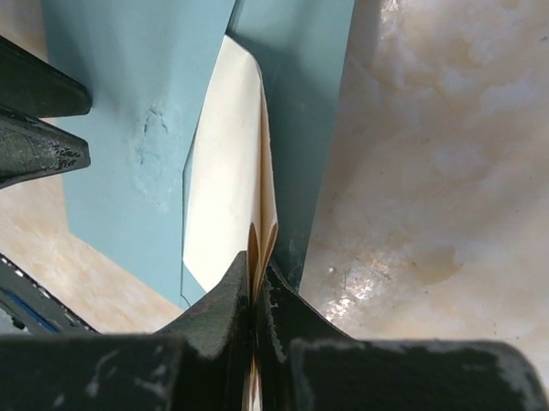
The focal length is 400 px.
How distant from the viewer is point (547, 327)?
0.138 m

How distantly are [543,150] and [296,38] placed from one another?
3.03 inches

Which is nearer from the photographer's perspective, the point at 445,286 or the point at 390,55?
the point at 390,55

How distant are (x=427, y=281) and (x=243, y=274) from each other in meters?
0.076

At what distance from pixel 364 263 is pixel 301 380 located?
132 mm

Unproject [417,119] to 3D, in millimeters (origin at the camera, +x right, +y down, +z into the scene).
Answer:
(43, -26, 119)

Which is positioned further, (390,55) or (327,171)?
(327,171)

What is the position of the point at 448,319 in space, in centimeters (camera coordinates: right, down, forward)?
(6.8, 4.4, 15.6)

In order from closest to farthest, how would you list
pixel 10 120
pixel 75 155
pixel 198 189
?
pixel 10 120
pixel 75 155
pixel 198 189

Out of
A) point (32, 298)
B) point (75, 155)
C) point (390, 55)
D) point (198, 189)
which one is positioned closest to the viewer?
point (390, 55)

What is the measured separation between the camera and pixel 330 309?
18.5cm

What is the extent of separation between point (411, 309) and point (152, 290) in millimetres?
167

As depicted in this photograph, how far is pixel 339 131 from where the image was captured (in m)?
0.133

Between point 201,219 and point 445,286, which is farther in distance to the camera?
point 201,219

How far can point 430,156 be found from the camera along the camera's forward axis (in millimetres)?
124

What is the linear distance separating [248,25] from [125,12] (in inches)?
2.14

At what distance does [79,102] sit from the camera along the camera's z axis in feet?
0.585

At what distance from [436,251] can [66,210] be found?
8.83 inches

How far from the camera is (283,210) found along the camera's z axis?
0.518 feet

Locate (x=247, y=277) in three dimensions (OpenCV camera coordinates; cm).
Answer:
(-0.8, 2.0, 11.2)

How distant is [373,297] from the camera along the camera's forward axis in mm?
168

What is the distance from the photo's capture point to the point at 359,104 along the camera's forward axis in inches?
4.92

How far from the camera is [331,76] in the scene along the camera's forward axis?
0.123 meters
